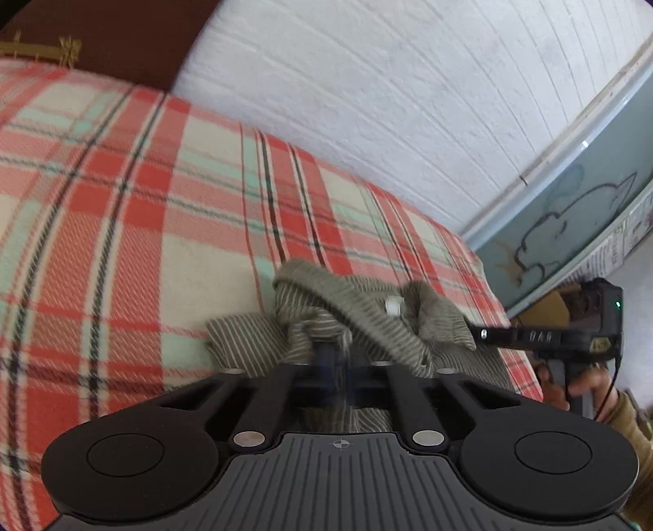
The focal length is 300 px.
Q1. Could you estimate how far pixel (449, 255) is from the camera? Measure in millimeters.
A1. approx. 594 millimeters

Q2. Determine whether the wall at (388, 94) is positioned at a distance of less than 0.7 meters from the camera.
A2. yes

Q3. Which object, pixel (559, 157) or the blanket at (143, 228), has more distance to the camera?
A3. pixel (559, 157)

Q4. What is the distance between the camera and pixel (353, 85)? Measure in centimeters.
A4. approx. 43.3 centimeters

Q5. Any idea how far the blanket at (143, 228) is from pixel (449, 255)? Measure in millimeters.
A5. approx. 548 millimeters

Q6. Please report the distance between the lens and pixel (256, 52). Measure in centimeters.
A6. approx. 34.4 centimeters

